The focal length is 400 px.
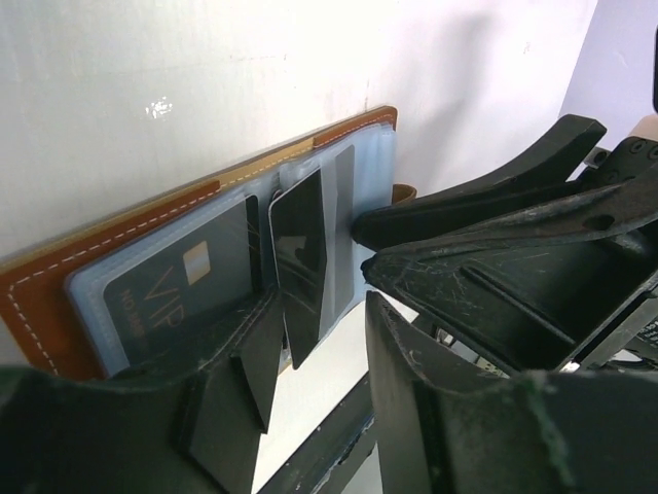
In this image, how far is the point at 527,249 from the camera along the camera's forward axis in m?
0.144

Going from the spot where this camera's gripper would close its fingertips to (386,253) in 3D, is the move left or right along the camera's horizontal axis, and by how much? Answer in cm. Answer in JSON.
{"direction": "right", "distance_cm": 2.4}

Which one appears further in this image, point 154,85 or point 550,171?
point 550,171

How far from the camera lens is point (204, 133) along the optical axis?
0.353ft

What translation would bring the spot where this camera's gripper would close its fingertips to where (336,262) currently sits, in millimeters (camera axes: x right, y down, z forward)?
(6, -11, 26)

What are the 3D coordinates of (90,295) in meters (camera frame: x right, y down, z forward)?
(-0.054, 0.010, 0.089)

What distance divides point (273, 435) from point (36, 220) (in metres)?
0.168

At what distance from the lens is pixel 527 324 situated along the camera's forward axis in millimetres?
155

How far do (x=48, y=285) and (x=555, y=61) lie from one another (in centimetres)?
49.5

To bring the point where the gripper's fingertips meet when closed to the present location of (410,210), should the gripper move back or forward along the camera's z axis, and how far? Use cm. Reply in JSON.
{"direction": "forward", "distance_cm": 2.9}

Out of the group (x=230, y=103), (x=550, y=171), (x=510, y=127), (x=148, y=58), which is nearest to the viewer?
(x=148, y=58)

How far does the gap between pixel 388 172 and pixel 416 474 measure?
139 mm

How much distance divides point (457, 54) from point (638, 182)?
121mm

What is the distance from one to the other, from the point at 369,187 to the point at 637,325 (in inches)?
4.64

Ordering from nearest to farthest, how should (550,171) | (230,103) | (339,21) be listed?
(230,103) → (339,21) → (550,171)

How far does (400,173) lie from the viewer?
21.5 centimetres

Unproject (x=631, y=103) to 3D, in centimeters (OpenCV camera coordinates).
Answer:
(40.6, -20.1, 54.2)

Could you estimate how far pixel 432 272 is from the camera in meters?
0.149

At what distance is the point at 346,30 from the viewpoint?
0.455 ft

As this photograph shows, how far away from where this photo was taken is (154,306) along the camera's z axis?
0.105 metres

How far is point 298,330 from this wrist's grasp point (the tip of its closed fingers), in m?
0.028

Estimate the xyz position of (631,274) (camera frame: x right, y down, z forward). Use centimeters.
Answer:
(10.4, 0.8, 13.9)

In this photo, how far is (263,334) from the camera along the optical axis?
11.4cm

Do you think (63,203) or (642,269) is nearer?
(63,203)

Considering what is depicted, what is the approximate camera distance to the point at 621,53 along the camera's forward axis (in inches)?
20.64

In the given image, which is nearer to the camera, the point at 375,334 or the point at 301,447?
the point at 375,334

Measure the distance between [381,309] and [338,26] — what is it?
3.74 inches
